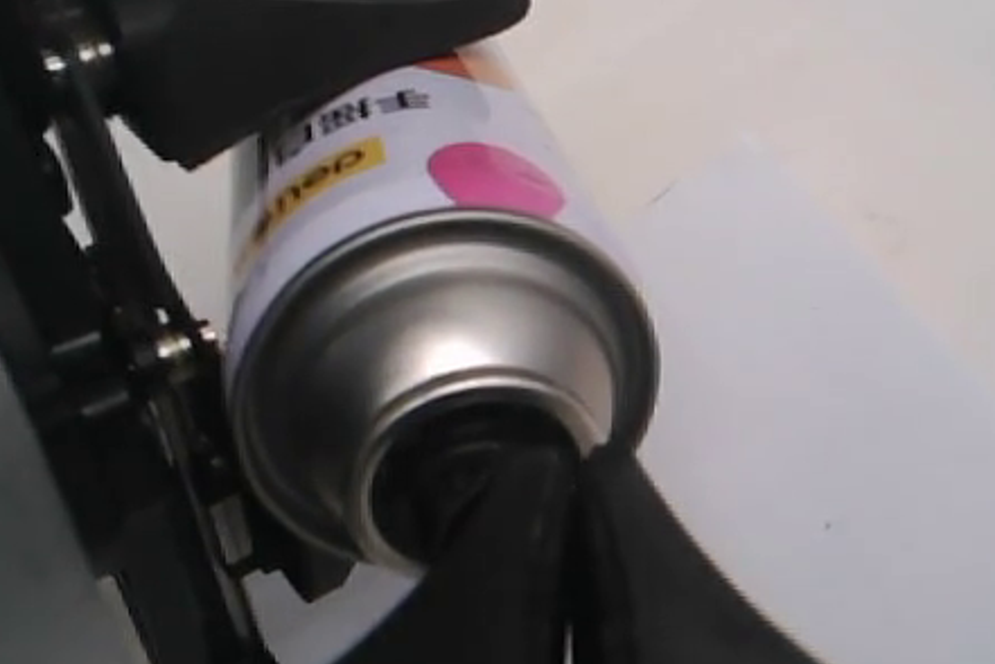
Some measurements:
To aim the arm at the spray can seen at [434, 344], jog it 1.6 cm to the left and 1.8 cm up.
The z-distance from the camera to the spray can seen at [434, 344] is 13.5 cm.
Distance from the fingertips to the paper seen at [851, 522]: 17.2 cm.
